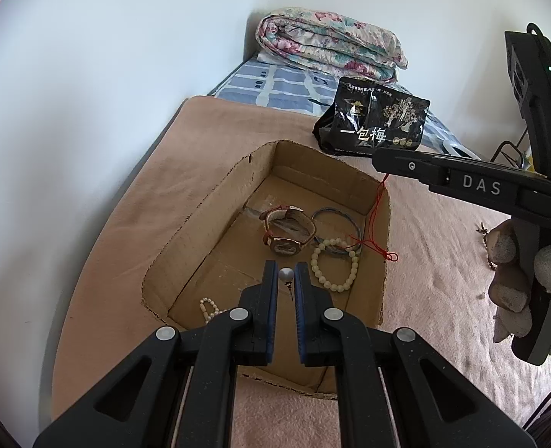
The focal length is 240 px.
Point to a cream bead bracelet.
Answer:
(334, 269)

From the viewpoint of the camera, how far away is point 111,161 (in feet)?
0.843

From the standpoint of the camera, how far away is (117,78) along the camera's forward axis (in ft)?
0.693

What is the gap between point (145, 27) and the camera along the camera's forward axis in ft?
0.695

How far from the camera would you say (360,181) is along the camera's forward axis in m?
0.292

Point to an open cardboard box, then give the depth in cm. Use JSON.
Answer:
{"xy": [190, 242], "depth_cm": 20.4}

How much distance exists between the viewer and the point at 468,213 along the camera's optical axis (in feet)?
1.273

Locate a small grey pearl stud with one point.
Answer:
[286,273]

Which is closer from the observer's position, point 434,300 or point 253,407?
point 253,407

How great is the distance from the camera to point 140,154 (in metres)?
0.331

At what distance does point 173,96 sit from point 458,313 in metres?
0.615

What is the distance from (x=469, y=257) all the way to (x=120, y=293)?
50.4cm

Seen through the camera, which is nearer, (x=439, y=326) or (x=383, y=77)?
(x=439, y=326)

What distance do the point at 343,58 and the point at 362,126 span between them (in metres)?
0.771

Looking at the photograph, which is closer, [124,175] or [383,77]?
[124,175]

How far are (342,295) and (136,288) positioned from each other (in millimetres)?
216

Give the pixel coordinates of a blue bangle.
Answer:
[337, 216]

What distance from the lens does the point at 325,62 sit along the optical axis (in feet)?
2.903

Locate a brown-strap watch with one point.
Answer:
(287, 231)

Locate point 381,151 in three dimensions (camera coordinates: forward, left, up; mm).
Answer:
(155, -78, 53)

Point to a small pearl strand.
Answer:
[208, 307]

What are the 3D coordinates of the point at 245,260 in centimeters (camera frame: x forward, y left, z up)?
(24.7, 3.1, -3.8)

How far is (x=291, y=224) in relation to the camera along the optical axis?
0.928ft
